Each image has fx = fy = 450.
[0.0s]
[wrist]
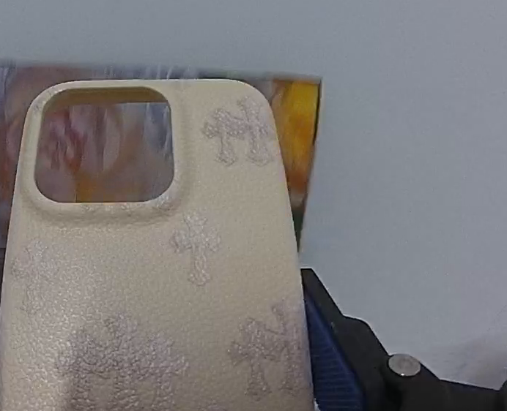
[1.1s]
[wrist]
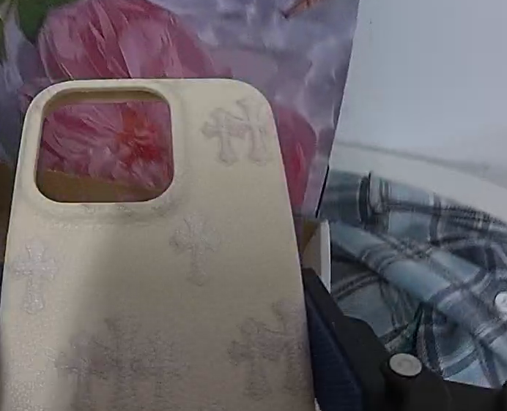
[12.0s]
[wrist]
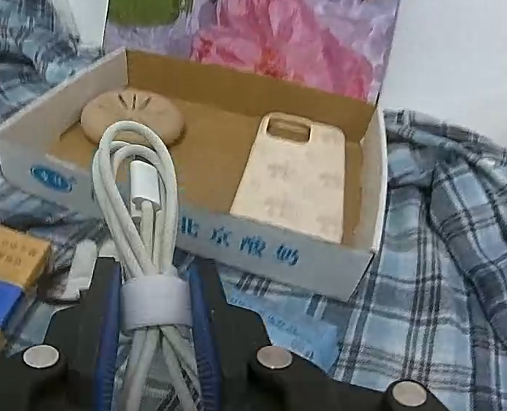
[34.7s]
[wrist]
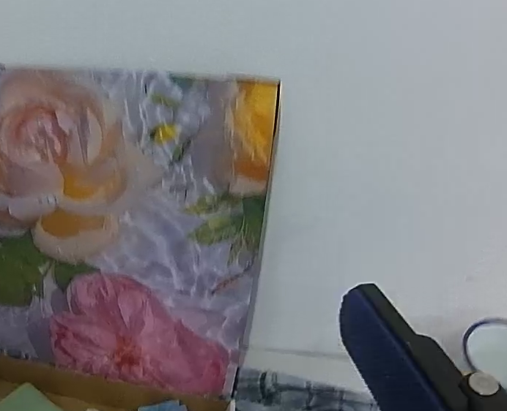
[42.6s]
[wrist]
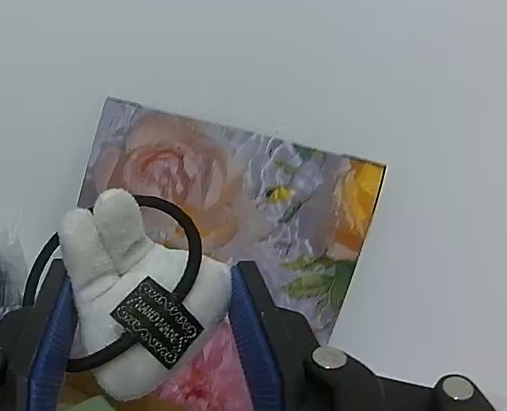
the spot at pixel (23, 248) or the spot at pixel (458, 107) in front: the spot at pixel (458, 107)
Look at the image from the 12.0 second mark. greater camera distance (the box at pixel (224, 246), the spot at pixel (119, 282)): the box at pixel (224, 246)
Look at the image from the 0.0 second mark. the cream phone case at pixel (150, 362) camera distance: 9.0 centimeters
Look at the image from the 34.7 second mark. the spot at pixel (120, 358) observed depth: 40.5 centimeters
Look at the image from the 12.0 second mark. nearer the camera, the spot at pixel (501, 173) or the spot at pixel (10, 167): the spot at pixel (10, 167)
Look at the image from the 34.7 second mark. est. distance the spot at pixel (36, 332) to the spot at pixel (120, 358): 9.3 centimeters
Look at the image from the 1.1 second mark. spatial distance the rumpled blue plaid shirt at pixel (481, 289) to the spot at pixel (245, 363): 16.2 centimeters
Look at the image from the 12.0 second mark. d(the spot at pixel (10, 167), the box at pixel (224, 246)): 14.9 centimeters
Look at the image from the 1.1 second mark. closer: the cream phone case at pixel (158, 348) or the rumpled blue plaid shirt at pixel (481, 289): the cream phone case
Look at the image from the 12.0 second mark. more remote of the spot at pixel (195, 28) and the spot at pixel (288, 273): the spot at pixel (195, 28)
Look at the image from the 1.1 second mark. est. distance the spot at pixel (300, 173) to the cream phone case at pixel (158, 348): 16.2 centimeters
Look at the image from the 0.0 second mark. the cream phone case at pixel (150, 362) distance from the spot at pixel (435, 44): 32.6 centimeters
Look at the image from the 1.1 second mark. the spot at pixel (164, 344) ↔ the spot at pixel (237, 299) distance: 1.9 centimeters
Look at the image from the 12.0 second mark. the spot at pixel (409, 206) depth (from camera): 32.2 centimeters
